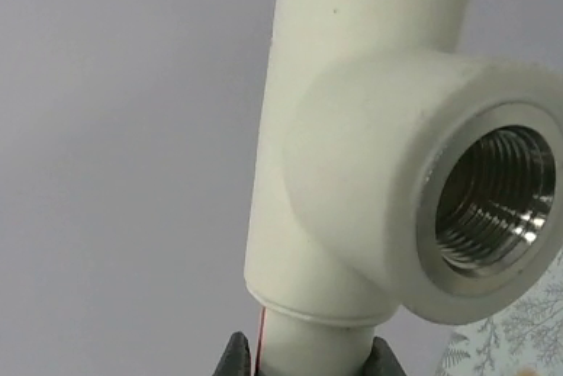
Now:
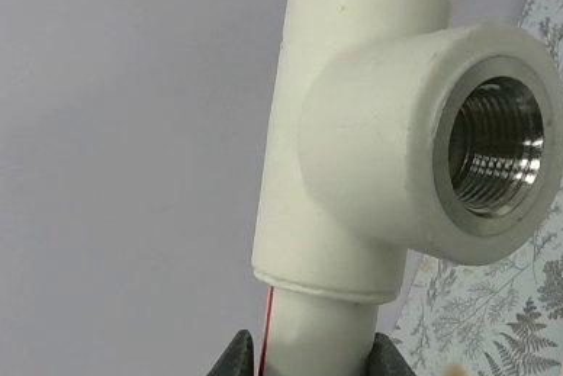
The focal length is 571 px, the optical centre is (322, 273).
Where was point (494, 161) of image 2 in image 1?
moved
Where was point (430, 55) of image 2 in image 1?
moved
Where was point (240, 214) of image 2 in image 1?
hidden
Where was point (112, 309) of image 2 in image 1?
[162, 324]
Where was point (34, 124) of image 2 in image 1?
[66, 141]
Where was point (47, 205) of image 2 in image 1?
[87, 224]
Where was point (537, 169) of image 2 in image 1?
moved
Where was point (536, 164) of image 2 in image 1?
moved
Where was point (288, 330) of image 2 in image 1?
moved
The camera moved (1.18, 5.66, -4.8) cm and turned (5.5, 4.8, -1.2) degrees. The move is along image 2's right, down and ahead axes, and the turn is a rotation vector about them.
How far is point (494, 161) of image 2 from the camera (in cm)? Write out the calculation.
In image 1: it moved, so can't triangulate
Estimated depth ≈ 11.1 cm
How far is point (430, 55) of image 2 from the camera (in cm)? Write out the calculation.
In image 1: it moved, so can't triangulate
Estimated depth ≈ 9.2 cm
